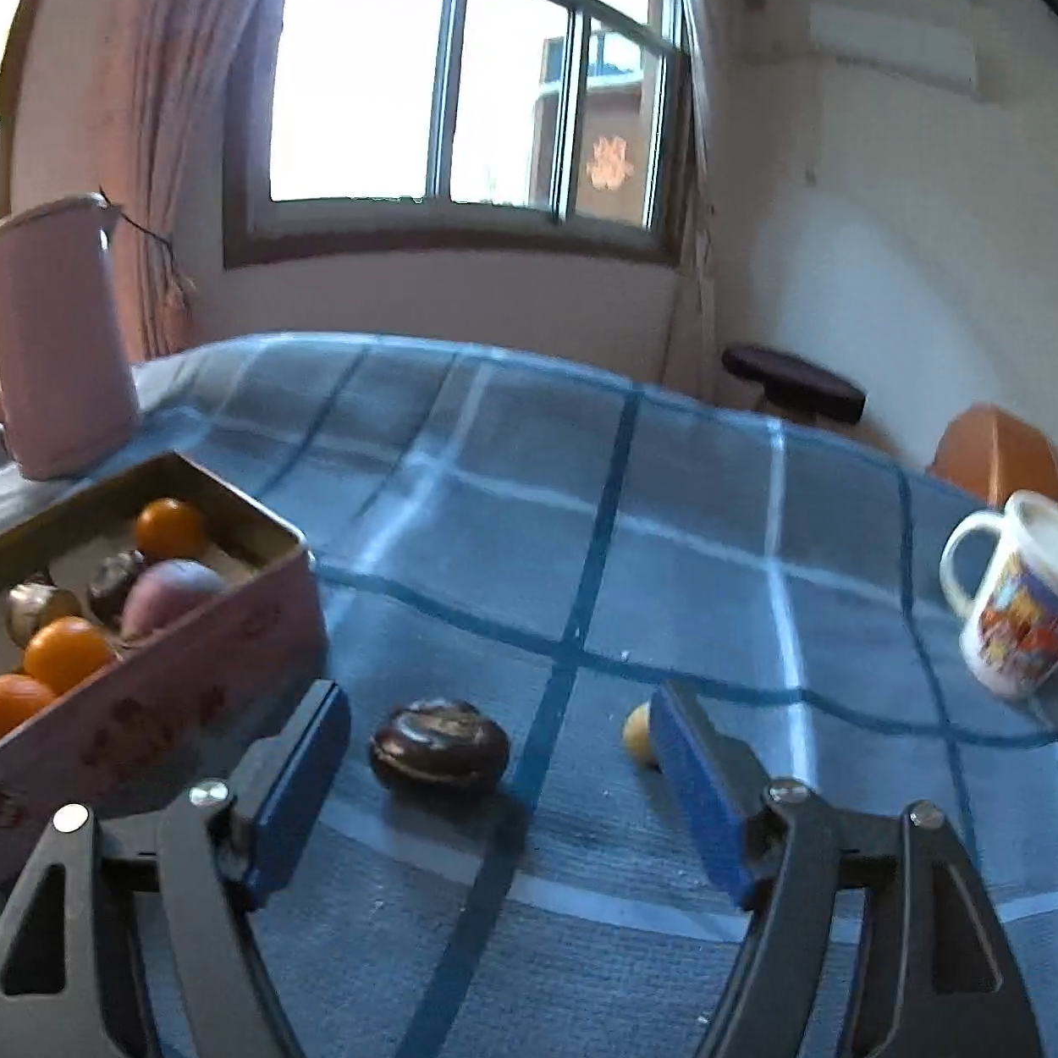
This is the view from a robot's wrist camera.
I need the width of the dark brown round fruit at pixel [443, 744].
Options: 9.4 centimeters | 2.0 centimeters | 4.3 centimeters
4.3 centimeters
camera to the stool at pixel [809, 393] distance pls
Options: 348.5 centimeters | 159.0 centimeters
159.0 centimeters
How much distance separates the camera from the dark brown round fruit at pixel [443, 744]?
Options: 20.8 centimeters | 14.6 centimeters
14.6 centimeters
